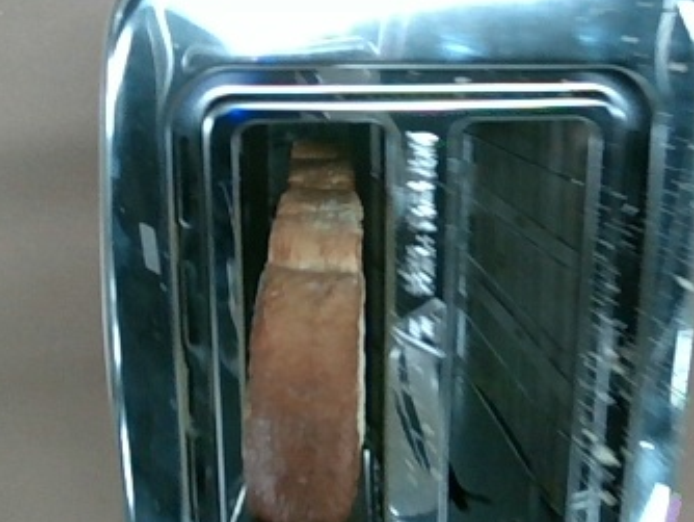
> Find the distance between the spot at (x=158, y=437) and the spot at (x=179, y=80). Use meters.
0.088
> How far back from the lens is the spot at (x=42, y=50), in meters?
0.343
> Given the spot at (x=237, y=516) and the spot at (x=158, y=437), return the one closer to the camera.
spot at (x=237, y=516)
